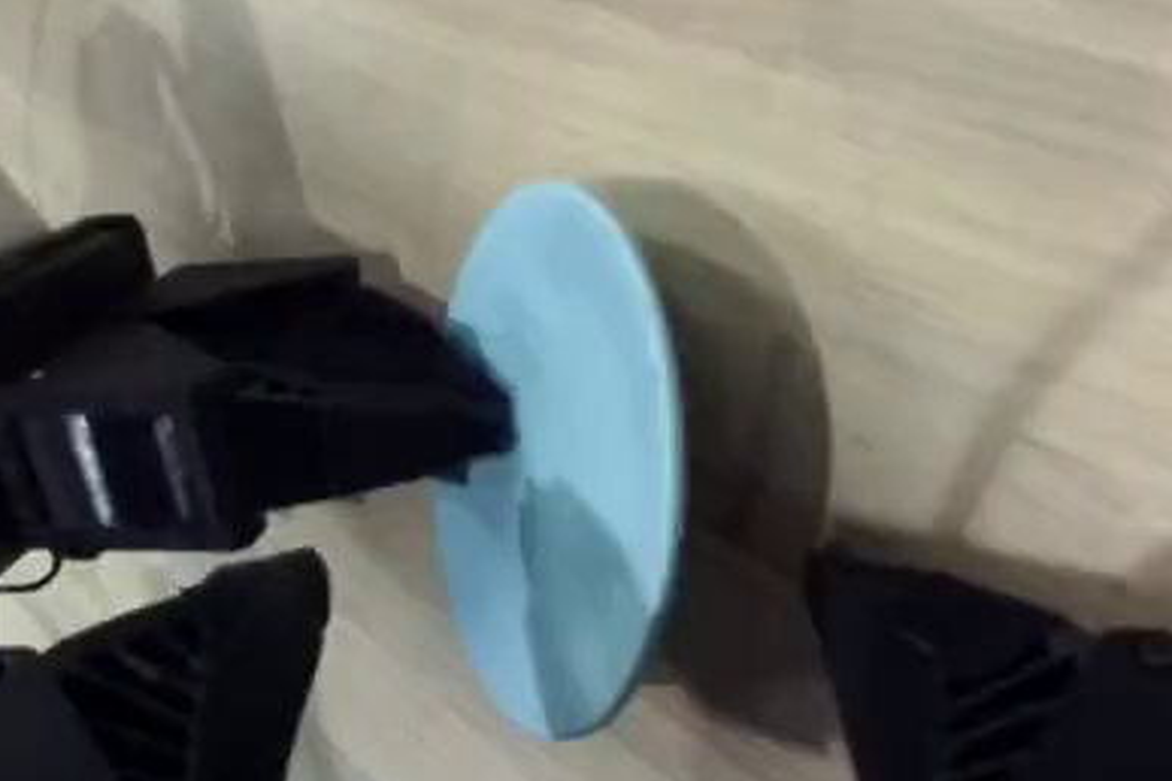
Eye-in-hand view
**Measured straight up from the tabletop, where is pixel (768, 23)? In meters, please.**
approx. 0.000 m

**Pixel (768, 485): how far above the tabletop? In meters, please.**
approx. 0.000 m

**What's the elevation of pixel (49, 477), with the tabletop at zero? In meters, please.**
approx. 0.096 m

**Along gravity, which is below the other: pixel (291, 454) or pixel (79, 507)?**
pixel (291, 454)

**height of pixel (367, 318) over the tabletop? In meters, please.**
approx. 0.021 m

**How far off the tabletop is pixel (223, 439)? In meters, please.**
approx. 0.074 m

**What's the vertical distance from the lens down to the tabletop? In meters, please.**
approx. 0.188 m

